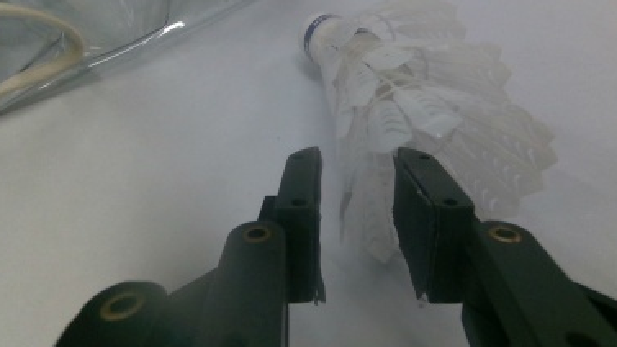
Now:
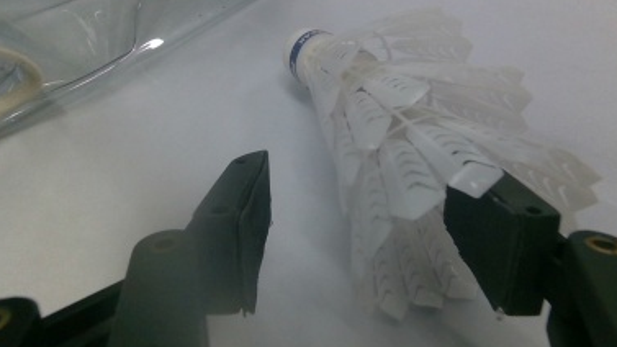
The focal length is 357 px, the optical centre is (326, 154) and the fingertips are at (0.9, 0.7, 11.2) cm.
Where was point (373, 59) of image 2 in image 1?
[376, 39]
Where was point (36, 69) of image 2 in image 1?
[80, 39]
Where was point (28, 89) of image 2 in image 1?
[71, 56]
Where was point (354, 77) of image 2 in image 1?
[357, 53]
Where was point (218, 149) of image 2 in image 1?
[237, 117]
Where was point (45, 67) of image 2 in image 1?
[87, 38]
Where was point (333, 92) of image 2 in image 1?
[336, 63]
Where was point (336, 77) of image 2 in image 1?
[340, 51]
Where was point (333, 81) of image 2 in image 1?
[340, 55]
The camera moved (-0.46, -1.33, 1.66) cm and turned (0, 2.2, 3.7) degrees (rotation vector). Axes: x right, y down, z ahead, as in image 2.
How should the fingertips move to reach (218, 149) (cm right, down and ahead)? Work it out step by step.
In image 1: (237, 117)
Lens distortion: small
Corrected for the turn = (237, 117) rotated by (0, -2.2, -3.7) degrees = (220, 123)
Shift in y = 123 − 149 = -26 px
Pixels from centre = 123 − 154 = -31 px
Depth = (focal length × move down − pixels from centre × move ahead) ÷ shift = (357 × (-1.33) − (-31) × 1.66) ÷ (-26) = (-474.81 − (-51.46)) ÷ (-26) = -423.35 ÷ (-26) = 16.3 cm
Right of the camera = (x − centre x) × depth ÷ focal length = (218 − 326) × 16.3 ÷ 357 = -4.9 cm
Down from the camera = (y − centre y) × depth ÷ focal length = (149 − 154) × 16.3 ÷ 357 = -0.2 cm
From the fingertips = (right, down, depth) − fingertips = (-4.9, -0.2, 16.3) − (0.9, 0.7, 11.2) = (-5.8, -0.9, 5.1) cm
Would the fingertips close on that exact spot? no
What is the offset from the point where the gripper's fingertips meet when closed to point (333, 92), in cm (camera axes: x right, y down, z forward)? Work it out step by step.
In image 1: (336, 63)
Lens distortion: small
Corrected for the turn = (336, 63) rotated by (0, -2.2, -3.7) degrees = (316, 63)
Shift in y = 63 − 92 = -29 px
Pixels from centre = 63 − 154 = -91 px
Depth = (focal length × move down − pixels from centre × move ahead) ÷ shift = (357 × (-1.33) − (-91) × 1.66) ÷ (-29) = (-474.81 − (-151.06)) ÷ (-29) = -323.75 ÷ (-29) = 11.2 cm
Right of the camera = (x − centre x) × depth ÷ focal length = (333 − 326) × 11.2 ÷ 357 = 0.2 cm
Down from the camera = (y − centre y) × depth ÷ focal length = (92 − 154) × 11.2 ÷ 357 = -1.9 cm
From the fingertips = (right, down, depth) − fingertips = (0.2, -1.9, 11.2) − (0.9, 0.7, 11.2) = (-0.7, -2.6, 0.0) cm
Would the fingertips close on that exact spot? no
